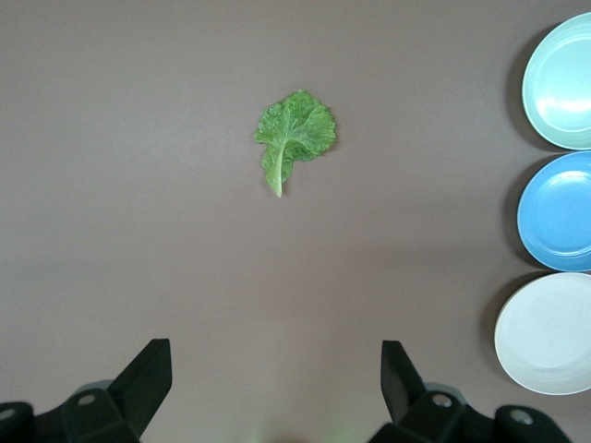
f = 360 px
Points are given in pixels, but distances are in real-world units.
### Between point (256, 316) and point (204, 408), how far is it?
22 centimetres.

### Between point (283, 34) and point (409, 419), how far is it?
60 centimetres.

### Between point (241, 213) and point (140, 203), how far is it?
18 centimetres.

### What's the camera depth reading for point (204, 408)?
70 centimetres.

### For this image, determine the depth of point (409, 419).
10 centimetres.

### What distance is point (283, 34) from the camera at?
57 centimetres.

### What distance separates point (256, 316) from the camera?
66 centimetres.

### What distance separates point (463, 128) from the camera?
58 centimetres.

